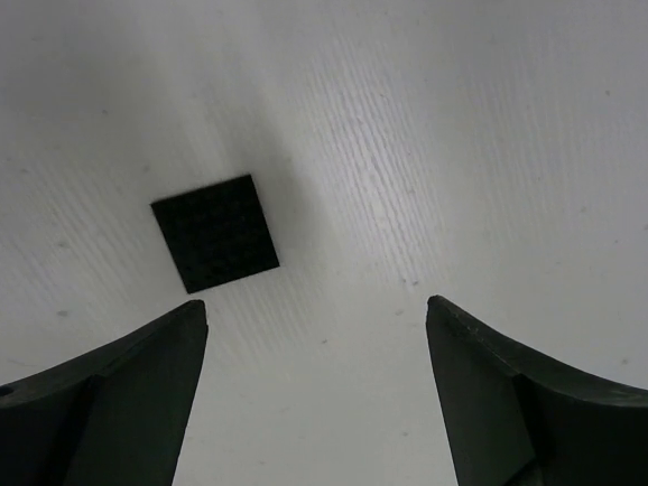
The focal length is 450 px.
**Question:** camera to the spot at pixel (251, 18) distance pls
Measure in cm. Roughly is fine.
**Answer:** About 19 centimetres

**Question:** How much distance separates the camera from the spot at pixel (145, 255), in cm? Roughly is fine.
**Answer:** About 21 centimetres

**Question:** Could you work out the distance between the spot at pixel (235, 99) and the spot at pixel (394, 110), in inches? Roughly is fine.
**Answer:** About 3 inches

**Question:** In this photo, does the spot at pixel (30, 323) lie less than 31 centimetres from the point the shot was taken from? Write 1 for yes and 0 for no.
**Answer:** 1

